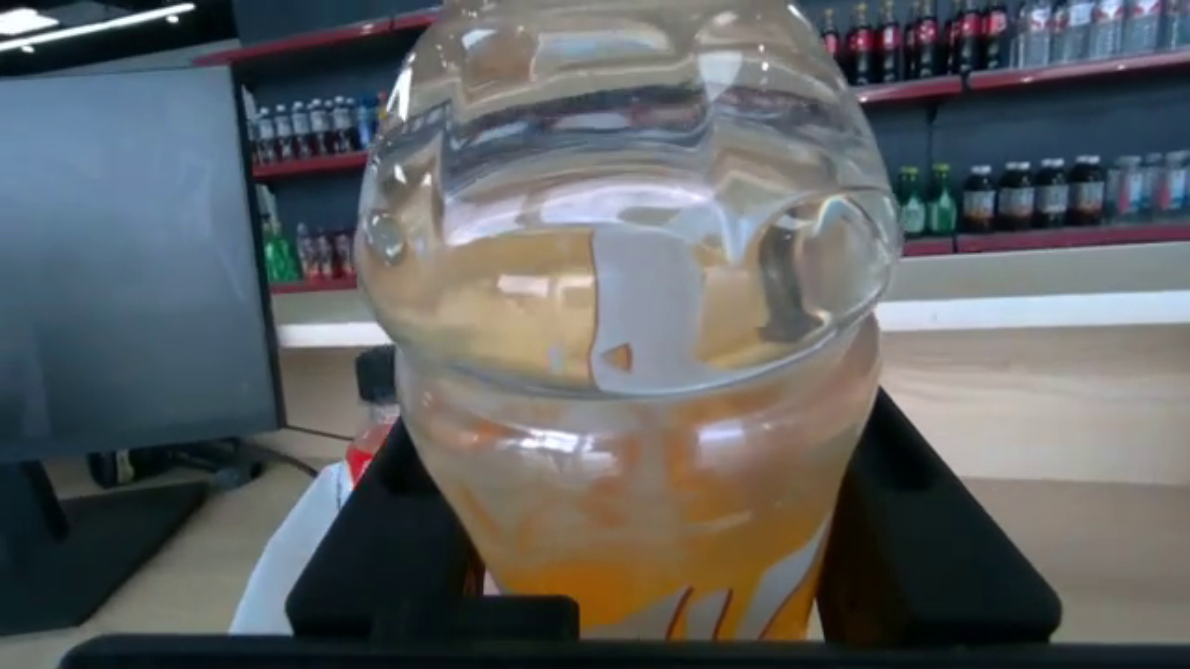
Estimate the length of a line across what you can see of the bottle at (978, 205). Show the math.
Physical size ≈ 17.5 cm
Opposite edges: (977, 233), (981, 166)
Size in the image = sqrt((981 - 977)^2 + (233 - 166)^2) = 67 px
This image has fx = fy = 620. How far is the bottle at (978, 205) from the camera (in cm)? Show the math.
Depth = focal length * physical size / size in the image = 620 * 17.5 / 67 = 161.9 cm
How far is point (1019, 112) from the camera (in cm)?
163.4
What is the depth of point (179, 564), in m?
0.498
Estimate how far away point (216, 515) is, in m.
0.561
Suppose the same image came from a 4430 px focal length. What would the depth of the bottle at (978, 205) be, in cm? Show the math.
Depth = focal length * physical size / size in the image = 4430 * 17.5 / 67 = 1157.1 cm
